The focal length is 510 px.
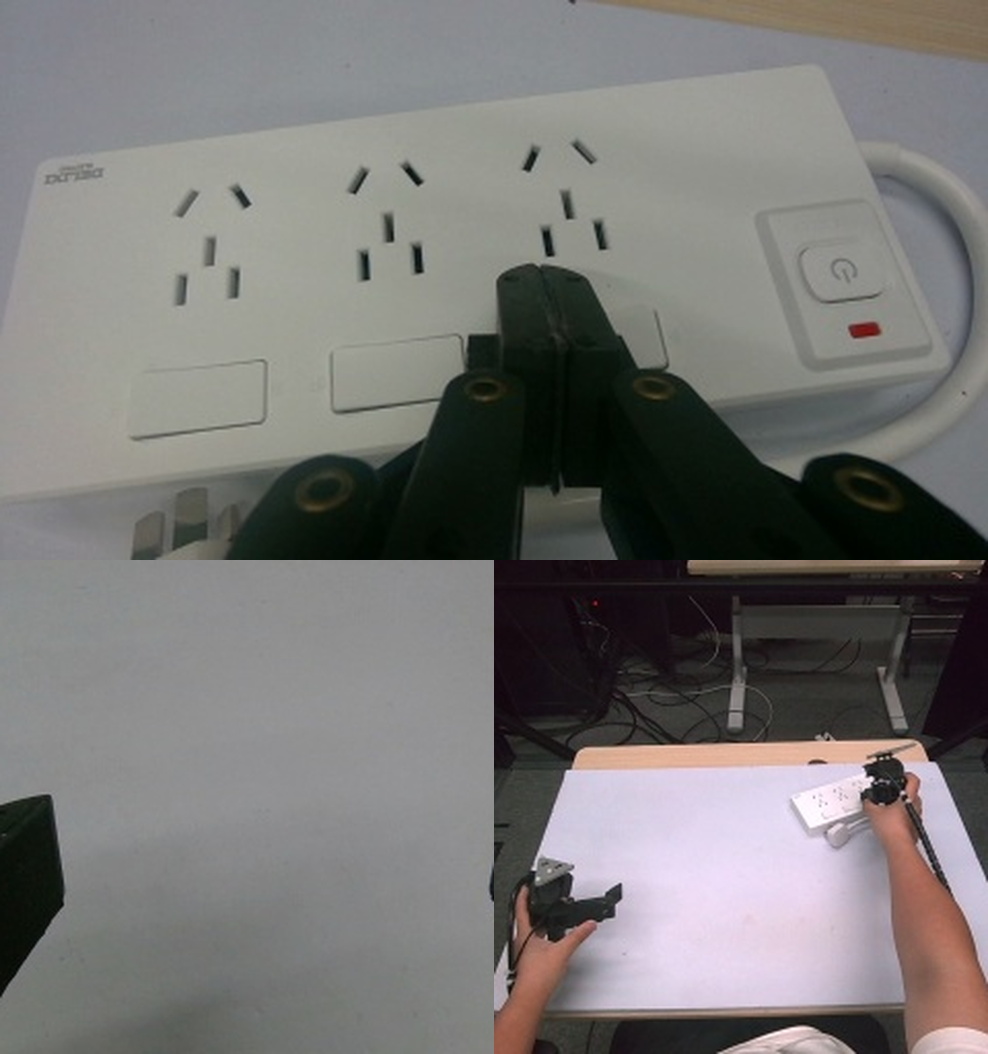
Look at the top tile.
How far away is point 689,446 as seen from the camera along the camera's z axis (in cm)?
6.1

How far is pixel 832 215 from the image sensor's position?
0.120 m

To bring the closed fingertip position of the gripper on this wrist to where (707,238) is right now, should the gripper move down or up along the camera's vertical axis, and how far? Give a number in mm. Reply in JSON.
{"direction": "up", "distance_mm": 18}

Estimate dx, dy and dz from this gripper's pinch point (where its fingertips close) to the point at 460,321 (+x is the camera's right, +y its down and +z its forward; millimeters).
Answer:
(-16, 1, 3)

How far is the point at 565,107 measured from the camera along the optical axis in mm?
135

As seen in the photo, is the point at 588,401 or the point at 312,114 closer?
the point at 588,401

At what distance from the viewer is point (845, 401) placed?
0.131 metres

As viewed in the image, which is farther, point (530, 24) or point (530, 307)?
point (530, 24)

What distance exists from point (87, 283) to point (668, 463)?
0.135m

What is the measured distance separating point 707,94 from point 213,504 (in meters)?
0.161

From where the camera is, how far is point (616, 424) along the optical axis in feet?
0.231

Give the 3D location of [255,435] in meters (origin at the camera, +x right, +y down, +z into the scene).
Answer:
(-0.051, 0.033, 0.108)

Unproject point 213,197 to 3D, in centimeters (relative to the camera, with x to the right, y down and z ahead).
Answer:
(-7.1, -2.1, 12.8)

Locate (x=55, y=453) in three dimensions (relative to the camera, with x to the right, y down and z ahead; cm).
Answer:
(-9.4, 3.7, 10.8)

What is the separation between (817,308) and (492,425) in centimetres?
8.7

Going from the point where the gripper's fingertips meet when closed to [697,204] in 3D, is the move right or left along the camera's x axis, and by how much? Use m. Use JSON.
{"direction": "right", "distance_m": 0.042}

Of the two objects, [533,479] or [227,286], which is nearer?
[533,479]

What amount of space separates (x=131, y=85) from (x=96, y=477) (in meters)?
0.136

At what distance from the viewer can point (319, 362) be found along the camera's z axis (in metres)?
0.113

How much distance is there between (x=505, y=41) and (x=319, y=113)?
0.068 m

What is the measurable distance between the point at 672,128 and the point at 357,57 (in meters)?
0.111

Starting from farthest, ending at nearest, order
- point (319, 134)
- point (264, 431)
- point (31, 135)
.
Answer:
point (31, 135), point (319, 134), point (264, 431)

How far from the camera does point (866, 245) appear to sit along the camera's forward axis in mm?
116

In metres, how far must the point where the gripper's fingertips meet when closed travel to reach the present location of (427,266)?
0.028

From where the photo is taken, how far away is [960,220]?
0.141 meters

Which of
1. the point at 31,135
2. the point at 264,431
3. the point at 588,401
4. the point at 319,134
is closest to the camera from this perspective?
the point at 588,401

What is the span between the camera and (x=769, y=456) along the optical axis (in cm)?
12.6
